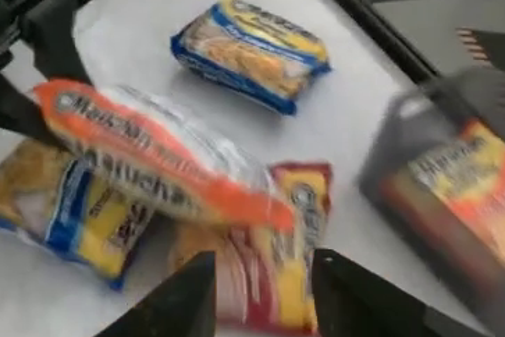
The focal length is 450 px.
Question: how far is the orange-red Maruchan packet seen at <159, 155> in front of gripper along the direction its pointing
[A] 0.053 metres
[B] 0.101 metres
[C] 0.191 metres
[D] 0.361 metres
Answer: [B]

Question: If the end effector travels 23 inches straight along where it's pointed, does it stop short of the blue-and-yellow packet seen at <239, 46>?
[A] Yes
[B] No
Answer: [B]

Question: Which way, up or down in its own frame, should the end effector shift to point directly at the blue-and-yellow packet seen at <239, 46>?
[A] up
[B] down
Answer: [A]

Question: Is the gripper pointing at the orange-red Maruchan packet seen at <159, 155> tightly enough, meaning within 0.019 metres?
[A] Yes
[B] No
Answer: [B]

